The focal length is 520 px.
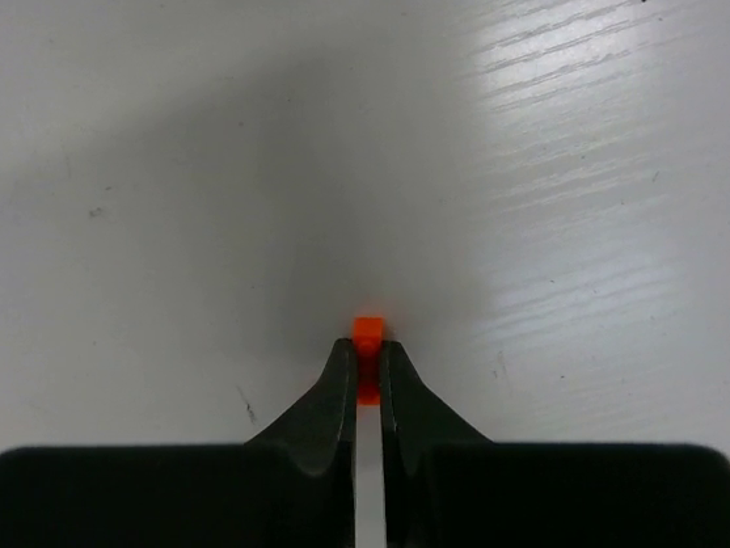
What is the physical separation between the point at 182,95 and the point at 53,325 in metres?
0.08

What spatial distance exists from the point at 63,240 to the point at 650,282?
0.529 ft

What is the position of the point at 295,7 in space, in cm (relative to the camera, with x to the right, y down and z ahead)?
(-1.6, -6.0, 11.5)

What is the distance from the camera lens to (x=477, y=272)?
138mm

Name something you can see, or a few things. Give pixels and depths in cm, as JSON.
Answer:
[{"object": "orange lego", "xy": [367, 337], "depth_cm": 14.2}]

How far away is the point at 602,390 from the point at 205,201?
0.13m

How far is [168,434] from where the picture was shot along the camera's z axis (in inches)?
6.73

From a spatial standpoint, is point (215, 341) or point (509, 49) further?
point (215, 341)

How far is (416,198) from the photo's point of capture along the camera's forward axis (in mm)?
131

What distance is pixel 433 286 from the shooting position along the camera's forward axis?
0.14m

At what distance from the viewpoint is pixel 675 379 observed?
14.7 cm

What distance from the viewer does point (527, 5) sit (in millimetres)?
111

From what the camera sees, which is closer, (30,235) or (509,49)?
(509,49)

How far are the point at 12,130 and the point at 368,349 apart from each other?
107 millimetres

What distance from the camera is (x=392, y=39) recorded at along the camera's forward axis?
0.12 m

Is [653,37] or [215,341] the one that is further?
[215,341]

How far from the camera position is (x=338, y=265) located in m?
0.14

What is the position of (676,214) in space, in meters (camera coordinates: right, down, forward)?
(0.079, -0.015, 0.127)
